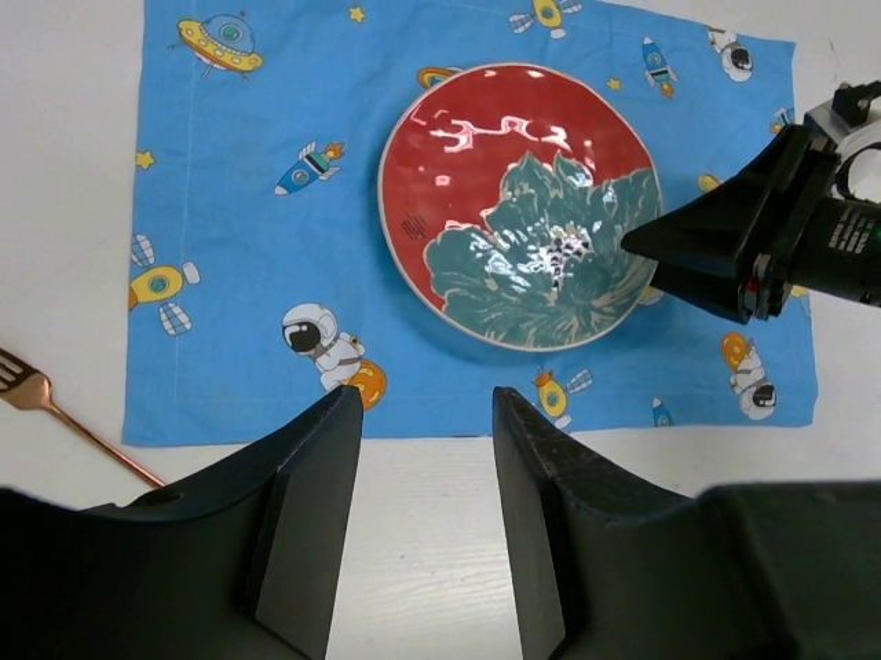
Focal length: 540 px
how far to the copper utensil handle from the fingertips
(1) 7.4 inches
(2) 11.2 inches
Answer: (2)
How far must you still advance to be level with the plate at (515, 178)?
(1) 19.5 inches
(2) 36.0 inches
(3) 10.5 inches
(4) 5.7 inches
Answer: (3)
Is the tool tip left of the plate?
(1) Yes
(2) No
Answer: (1)
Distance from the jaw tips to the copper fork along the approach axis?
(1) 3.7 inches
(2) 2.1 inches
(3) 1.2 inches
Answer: (1)
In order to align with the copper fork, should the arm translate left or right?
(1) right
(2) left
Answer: (2)
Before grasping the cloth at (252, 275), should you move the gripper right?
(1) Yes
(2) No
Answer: (2)
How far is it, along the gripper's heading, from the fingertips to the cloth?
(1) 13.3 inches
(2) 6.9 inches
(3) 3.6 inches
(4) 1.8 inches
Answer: (2)
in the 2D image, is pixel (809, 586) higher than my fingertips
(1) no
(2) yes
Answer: (1)
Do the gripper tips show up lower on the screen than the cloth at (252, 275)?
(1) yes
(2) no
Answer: (1)
